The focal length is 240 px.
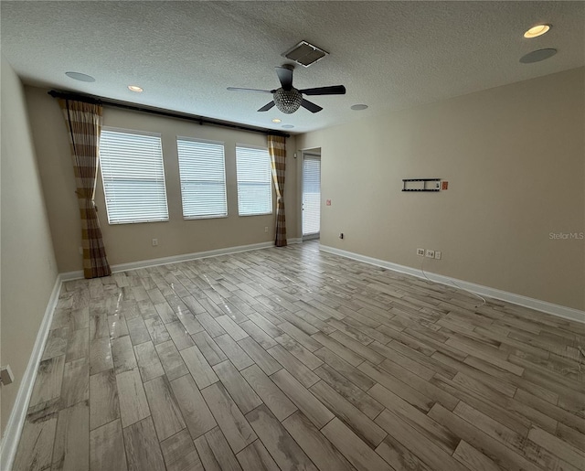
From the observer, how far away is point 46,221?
124 inches

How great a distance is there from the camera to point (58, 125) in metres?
3.25

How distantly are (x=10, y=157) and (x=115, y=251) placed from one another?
2.07m

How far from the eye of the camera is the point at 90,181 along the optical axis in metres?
3.46

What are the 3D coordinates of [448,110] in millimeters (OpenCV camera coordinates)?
(2103, -1690, 3211)

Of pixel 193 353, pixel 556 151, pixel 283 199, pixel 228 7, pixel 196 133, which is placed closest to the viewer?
pixel 228 7

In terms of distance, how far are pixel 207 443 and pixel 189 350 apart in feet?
2.85

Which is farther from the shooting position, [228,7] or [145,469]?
[228,7]

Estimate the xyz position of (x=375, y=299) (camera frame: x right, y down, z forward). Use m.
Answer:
(1.03, 0.80, 2.97)

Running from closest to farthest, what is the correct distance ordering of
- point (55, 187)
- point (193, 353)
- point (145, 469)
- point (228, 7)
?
point (145, 469) < point (228, 7) < point (193, 353) < point (55, 187)

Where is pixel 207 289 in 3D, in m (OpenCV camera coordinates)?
(-1.17, 0.74, 3.27)

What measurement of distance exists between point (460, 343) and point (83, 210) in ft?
16.1

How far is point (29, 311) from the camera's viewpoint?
1.94 meters

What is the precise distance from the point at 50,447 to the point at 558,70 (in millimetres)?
4981

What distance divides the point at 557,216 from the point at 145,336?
437cm

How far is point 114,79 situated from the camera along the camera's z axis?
108 inches

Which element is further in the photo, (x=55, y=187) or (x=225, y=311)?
(x=55, y=187)

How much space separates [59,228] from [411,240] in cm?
525

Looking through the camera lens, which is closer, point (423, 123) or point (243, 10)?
point (243, 10)

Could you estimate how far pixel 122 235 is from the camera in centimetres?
391

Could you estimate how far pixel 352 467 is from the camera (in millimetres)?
1179

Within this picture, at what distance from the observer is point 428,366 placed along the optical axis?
1.86m

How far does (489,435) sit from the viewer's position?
4.38 feet
